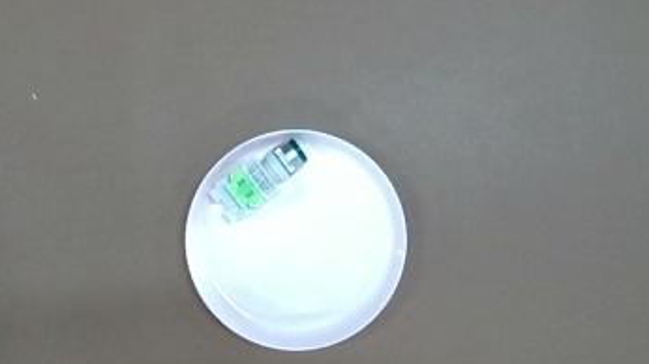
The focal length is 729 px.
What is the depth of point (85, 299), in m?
0.634
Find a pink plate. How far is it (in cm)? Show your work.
Position in the image: (323, 293)
Edge pixels: (184, 240), (408, 240)
Span in pixels = 408 - 184 = 224 px
Real span: about 18.7 cm
Distance from the camera = focal length * real span / span in pixels = 729 * 18.7 / 224 = 60.9 cm
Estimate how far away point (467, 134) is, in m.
0.613
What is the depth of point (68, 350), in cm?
63.7
